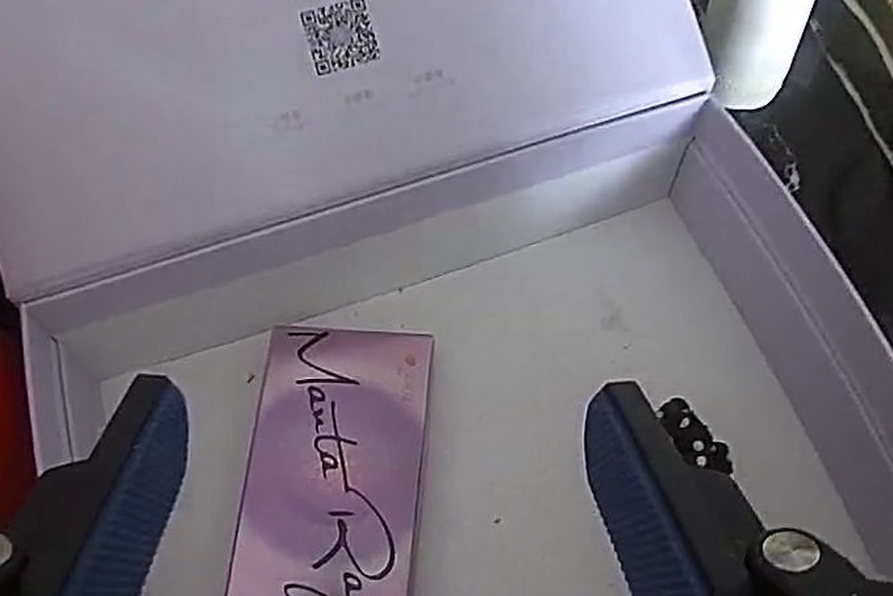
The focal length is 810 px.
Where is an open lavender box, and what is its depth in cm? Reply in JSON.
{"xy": [802, 238], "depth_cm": 21.2}
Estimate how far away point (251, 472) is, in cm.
21.7
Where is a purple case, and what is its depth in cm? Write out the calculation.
Location: (336, 482)
Edge pixels: (247, 462), (422, 484)
Size in the image = √((422 − 247)² + (484 − 462)²) = 176 px
True size ≈ 5.0 cm
Distance from the camera = focal length × true size / size in the image = 810 × 5.0 / 176 = 23.0 cm
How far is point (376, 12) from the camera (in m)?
0.224
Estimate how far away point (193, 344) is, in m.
0.252
